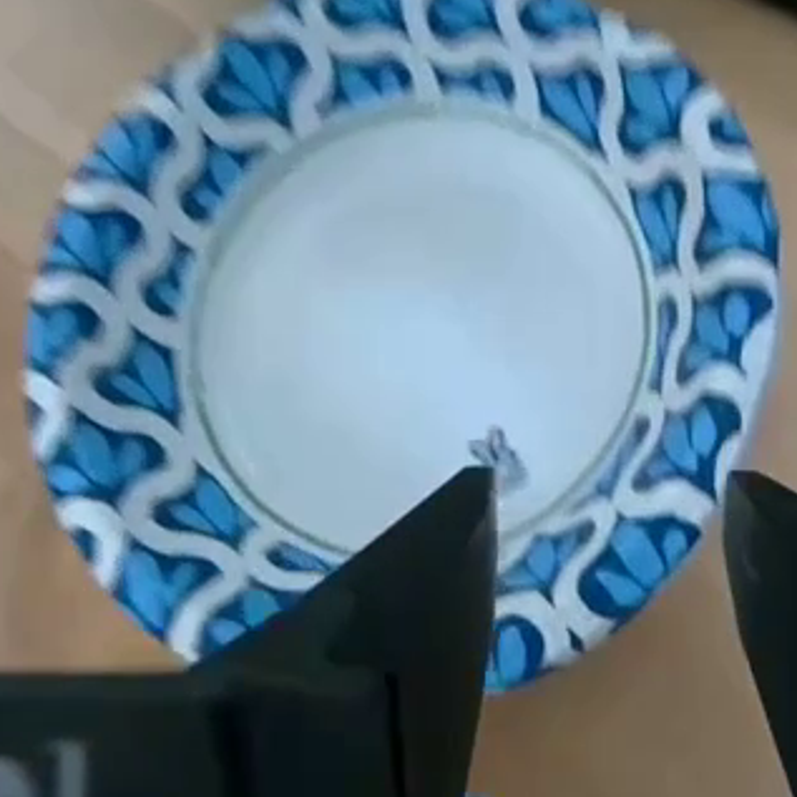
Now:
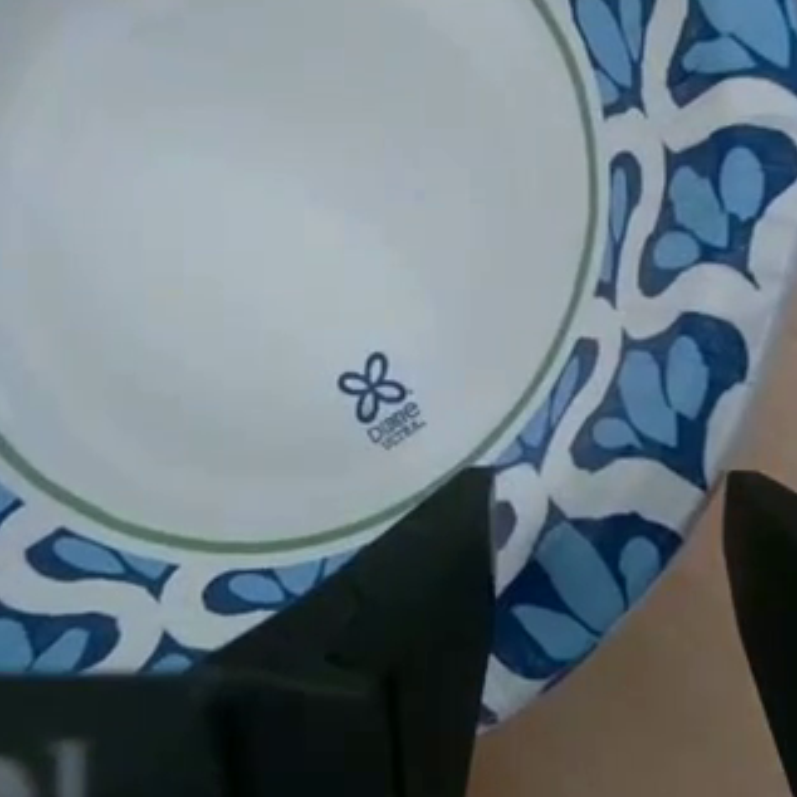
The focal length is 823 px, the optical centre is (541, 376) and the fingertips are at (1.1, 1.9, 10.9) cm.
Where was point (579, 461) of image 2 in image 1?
[636, 487]
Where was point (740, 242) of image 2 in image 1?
[735, 351]
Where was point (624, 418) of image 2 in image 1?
[665, 456]
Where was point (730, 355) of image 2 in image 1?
[730, 420]
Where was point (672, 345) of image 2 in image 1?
[694, 414]
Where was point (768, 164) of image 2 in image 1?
[752, 302]
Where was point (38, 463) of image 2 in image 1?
[265, 500]
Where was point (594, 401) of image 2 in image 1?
[646, 451]
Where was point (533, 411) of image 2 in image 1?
[607, 463]
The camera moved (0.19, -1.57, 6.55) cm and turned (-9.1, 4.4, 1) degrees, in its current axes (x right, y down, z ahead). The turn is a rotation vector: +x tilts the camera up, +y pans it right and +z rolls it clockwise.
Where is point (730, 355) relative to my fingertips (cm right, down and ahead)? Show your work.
In image 1: (730, 420)
Lens distortion: small
With the camera's turn undone = (730, 420) rotated by (9.1, -4.4, -1) degrees = (665, 286)
Disparity in y = 286 - 355 = -69 px
Pixels from centre = 286 - 376 = -90 px
Depth = (focal length × move down - pixels from centre × move ahead) / disparity = (823 × (-1.57) - (-90) × 6.55) / (-69) = (-1292.11 - (-589.5)) / (-69) = -702.61 / (-69) = 10.2 cm
Right of the camera = (x - centre x) × depth / focal length = (730 - 541) × 10.2 / 823 = 2.3 cm
Down from the camera = (y - centre y) × depth / focal length = (355 - 376) × 10.2 / 823 = -0.3 cm
Offset = (right, down, depth) - fingertips = (2.3, -0.3, 10.2) - (1.1, 1.9, 10.9) = (1.2, -2.2, -0.7) cm
Between the fingers? no
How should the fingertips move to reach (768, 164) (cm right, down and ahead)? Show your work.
In image 1: (752, 302)
Lens distortion: small
With the camera's turn undone = (752, 302) rotated by (9.1, -4.4, -1) degrees = (688, 166)
Disparity in x = 688 - 768 = -80 px
Pixels from centre = 688 - 541 = 147 px
Depth = (focal length × move right - pixels from centre × move ahead) / disparity = (823 × 0.19 - 147 × 6.55) / (-80) = (156.37 - 962.85) / (-80) = -806.48 / (-80) = 10.1 cm
Right of the camera = (x - centre x) × depth / focal length = (768 - 541) × 10.1 / 823 = 2.8 cm
Down from the camera = (y - centre y) × depth / focal length = (164 - 376) × 10.1 / 823 = -2.6 cm
Offset = (right, down, depth) - fingertips = (2.8, -2.6, 10.1) - (1.1, 1.9, 10.9) = (1.7, -4.5, -0.8) cm
Between the fingers? no
